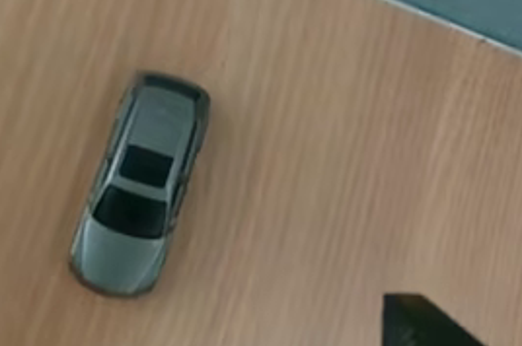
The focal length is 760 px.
**Question:** I'm curious how long the car is.
(A) 0.065m (B) 0.030m (C) 0.140m (D) 0.300m
**Answer:** (A) 0.065m

**Question:** Could you tell me the width of the car, in m?
**Answer:** 0.025m.

**Question:** I want to know how far the car is from the camera.
(A) 0.212m (B) 0.118m
**Answer:** (A) 0.212m

